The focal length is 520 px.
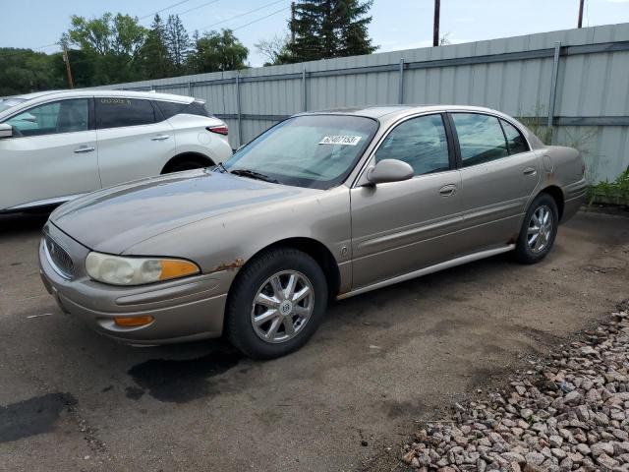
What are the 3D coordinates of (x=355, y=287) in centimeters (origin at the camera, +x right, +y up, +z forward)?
(29, -36, 363)

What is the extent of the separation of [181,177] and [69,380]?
5.56 feet

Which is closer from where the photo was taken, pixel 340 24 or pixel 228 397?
pixel 228 397

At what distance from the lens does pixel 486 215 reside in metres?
4.36

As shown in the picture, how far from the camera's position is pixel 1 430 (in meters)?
2.61

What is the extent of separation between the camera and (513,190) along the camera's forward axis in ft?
15.0

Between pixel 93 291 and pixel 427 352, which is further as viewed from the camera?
pixel 427 352

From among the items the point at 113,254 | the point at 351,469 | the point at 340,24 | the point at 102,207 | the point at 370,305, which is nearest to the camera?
the point at 351,469

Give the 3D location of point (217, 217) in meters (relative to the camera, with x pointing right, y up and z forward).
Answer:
(-0.56, 0.11, 3.00)

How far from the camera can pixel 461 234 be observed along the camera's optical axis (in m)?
4.20

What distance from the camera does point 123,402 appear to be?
285cm

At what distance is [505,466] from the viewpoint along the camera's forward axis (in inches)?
90.8

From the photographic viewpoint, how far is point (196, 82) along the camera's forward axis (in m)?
14.9

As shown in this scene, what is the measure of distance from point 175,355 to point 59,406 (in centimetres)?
75

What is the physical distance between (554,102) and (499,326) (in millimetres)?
4987

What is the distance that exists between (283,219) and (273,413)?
112 cm

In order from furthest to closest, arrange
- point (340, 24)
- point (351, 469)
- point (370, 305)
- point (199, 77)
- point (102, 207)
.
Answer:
point (340, 24) > point (199, 77) > point (370, 305) > point (102, 207) > point (351, 469)

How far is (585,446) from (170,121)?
6182 millimetres

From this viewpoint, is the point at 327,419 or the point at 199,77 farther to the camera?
the point at 199,77

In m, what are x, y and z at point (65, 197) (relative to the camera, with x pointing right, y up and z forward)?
(-3.01, 0.47, 6.22)

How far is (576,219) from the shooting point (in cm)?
687

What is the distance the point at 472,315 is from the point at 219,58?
2794 inches

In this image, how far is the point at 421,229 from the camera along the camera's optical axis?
3.88 meters
